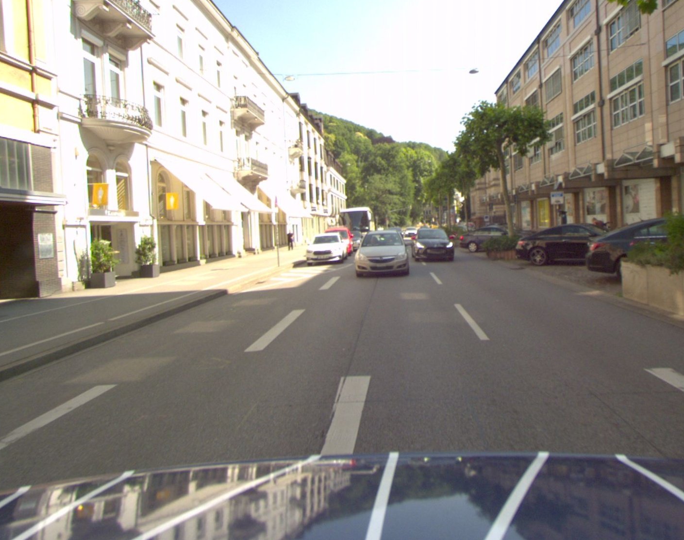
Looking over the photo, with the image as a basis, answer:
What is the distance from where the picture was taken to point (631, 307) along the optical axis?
25.8ft

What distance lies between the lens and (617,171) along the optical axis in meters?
19.0

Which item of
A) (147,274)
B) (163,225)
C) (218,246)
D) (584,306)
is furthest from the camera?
(218,246)

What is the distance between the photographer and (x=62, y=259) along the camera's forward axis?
14.5 m

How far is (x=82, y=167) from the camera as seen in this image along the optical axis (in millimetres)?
15331

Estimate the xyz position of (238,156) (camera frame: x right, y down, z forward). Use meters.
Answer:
(-6.64, -7.61, 29.99)

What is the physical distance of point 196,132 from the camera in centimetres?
2362

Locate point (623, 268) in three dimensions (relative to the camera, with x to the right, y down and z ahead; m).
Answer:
(5.53, -0.03, 8.05)

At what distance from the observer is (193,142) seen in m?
23.2

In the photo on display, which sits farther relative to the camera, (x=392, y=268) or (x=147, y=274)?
(x=147, y=274)

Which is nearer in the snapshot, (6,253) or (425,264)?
(6,253)

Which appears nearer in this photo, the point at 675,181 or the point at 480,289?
the point at 480,289

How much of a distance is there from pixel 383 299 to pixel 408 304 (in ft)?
2.94

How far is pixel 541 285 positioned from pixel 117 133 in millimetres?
14562

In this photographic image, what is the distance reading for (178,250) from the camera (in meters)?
22.5

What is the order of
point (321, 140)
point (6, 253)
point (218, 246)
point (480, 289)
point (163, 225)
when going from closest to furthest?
point (480, 289) → point (6, 253) → point (163, 225) → point (218, 246) → point (321, 140)

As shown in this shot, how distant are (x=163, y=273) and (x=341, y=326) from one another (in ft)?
47.6

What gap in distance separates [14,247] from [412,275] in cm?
1147

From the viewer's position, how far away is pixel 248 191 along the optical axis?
28189 mm

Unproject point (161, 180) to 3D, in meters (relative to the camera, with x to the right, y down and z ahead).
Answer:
(-8.02, -4.18, 21.05)

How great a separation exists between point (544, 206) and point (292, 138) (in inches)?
1005

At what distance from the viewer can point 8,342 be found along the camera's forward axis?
844 centimetres

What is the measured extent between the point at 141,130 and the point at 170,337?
43.2 ft
